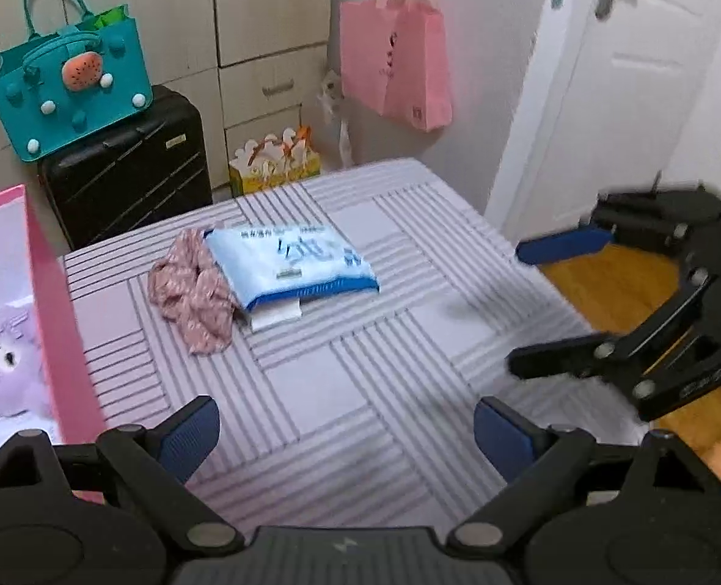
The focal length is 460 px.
Q1. I need to know which of the surface at (115, 383) and the surface at (482, 127) is farther from the camera.
A1. The surface at (482, 127)

Q2. Need to know the nearer one: the surface at (442, 325) or the surface at (604, 152).
A2. The surface at (442, 325)

Q3. What distance separates the surface at (369, 160) from the camera?
A3. 126.3 cm

Q4. Checking: how far is the surface at (74, 386) from my camera right now?
A4. 22.9 cm

